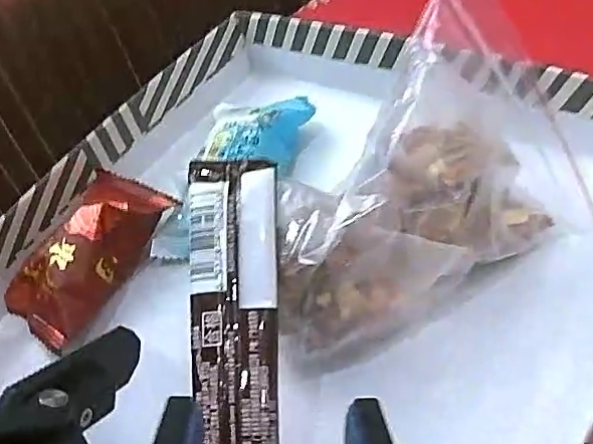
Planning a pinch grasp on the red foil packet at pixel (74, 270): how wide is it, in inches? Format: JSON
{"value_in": 1.3}
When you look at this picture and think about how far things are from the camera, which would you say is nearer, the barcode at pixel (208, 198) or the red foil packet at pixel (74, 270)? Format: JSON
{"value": "barcode"}
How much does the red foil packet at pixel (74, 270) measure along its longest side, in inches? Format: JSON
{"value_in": 2.8}
